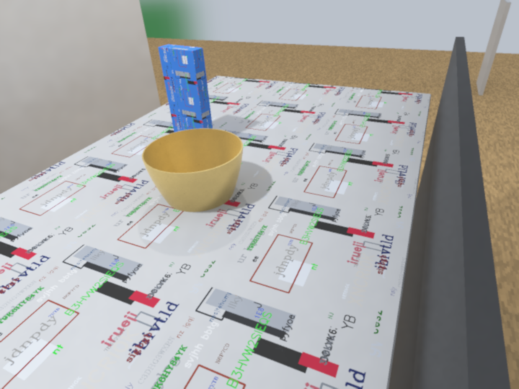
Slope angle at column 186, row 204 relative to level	71 degrees
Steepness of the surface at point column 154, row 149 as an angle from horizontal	82 degrees
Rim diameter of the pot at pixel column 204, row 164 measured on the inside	161 millimetres
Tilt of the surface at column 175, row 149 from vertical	13 degrees
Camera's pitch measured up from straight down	56 degrees
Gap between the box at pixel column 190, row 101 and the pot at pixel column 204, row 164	101 millimetres
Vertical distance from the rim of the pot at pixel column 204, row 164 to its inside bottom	80 millimetres
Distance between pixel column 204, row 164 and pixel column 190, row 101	158 millimetres
